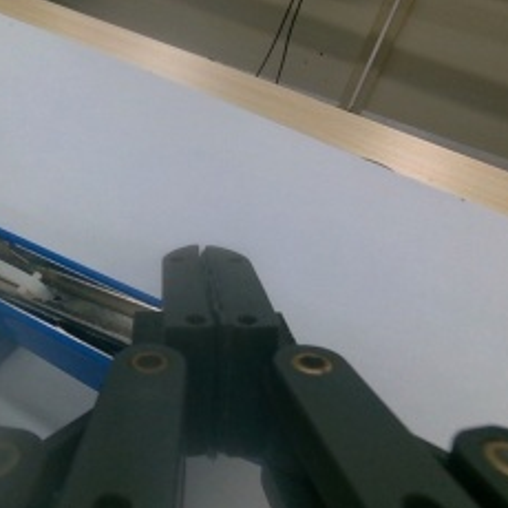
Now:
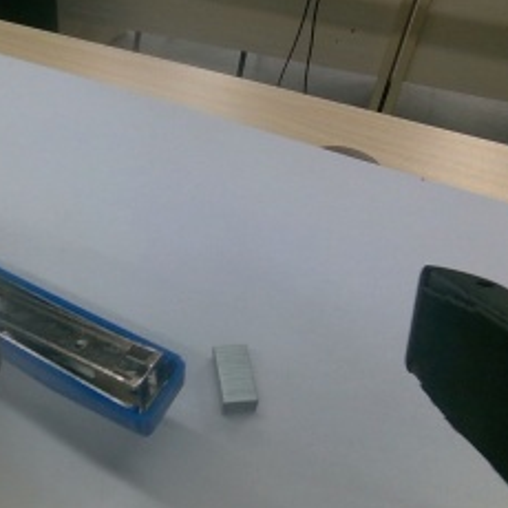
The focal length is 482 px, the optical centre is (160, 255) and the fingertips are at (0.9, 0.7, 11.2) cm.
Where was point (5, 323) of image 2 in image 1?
[63, 314]
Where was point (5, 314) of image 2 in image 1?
[57, 304]
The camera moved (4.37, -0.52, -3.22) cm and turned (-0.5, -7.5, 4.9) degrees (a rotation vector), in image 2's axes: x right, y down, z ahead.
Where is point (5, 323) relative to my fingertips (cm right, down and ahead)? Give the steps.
Match in image 1: (63, 314)
Lens distortion: small
Corrected for the turn = (63, 314) rotated by (0.5, 7.5, -4.9) degrees = (132, 314)
Parallax in x = 132 - 5 = 127 px
Pixels from centre = 132 - 160 = -28 px
Depth = (focal length · move right - pixels from centre · move ahead) / parallax = (482 · 4.37 - (-28) · (-3.22)) / 127 = (2106.34 - 90.16) / 127 = 2016.18 / 127 = 15.9 cm
Right of the camera = (x - centre x) · depth / focal length = (5 - 160) · 15.9 / 482 = -5.1 cm
Down from the camera = (y - centre y) · depth / focal length = (323 - 255) · 15.9 / 482 = 2.2 cm
From the fingertips = (right, down, depth) - fingertips = (-5.1, 2.2, 15.9) - (0.9, 0.7, 11.2) = (-6.0, 1.5, 4.7) cm
Between the fingers? no
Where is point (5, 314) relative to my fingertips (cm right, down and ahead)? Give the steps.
Match in image 1: (57, 304)
Lens distortion: small
Corrected for the turn = (57, 304) rotated by (0.5, 7.5, -4.9) degrees = (126, 305)
Parallax in x = 126 - 5 = 121 px
Pixels from centre = 126 - 160 = -34 px
Depth = (focal length · move right - pixels from centre · move ahead) / parallax = (482 · 4.37 - (-34) · (-3.22)) / 121 = (2106.34 - 109.48) / 121 = 1996.86 / 121 = 16.5 cm
Right of the camera = (x - centre x) · depth / focal length = (5 - 160) · 16.5 / 482 = -5.3 cm
Down from the camera = (y - centre y) · depth / focal length = (314 - 255) · 16.5 / 482 = 2.0 cm
From the fingertips = (right, down, depth) - fingertips = (-5.3, 2.0, 16.5) - (0.9, 0.7, 11.2) = (-6.2, 1.3, 5.3) cm
Between the fingers? no
